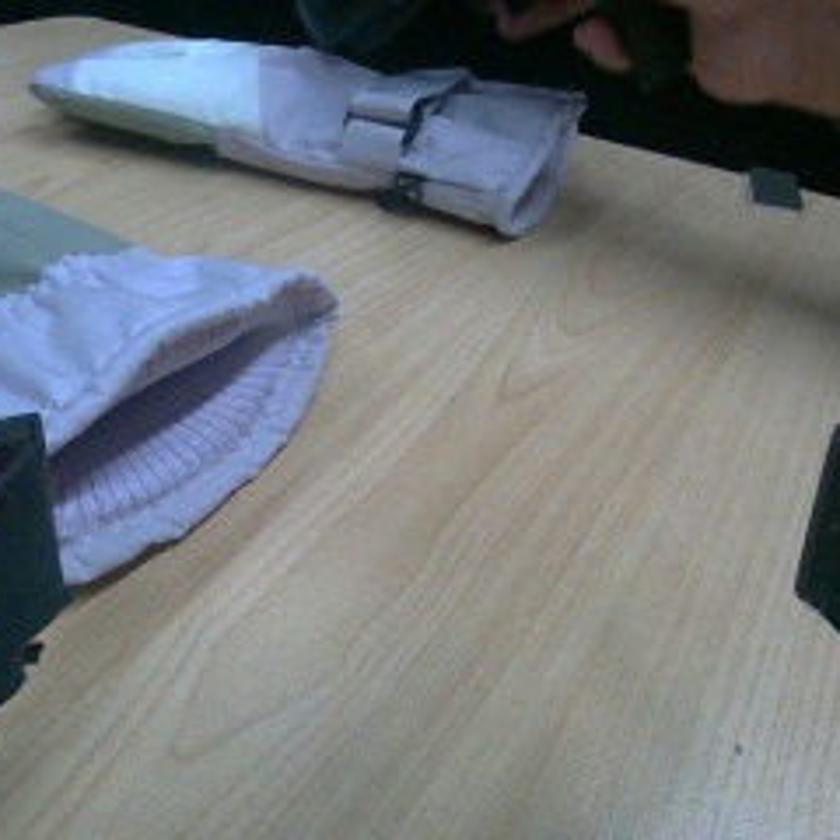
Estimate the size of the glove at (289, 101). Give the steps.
Actual size: about 21.2 cm
Edge pixels: (91, 52), (563, 170)
Size in pixels = sqrt((563 - 91)^2 + (170 - 52)^2) = 487 px
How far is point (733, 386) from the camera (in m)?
0.227
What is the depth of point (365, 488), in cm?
18.5
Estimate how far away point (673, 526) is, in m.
0.180
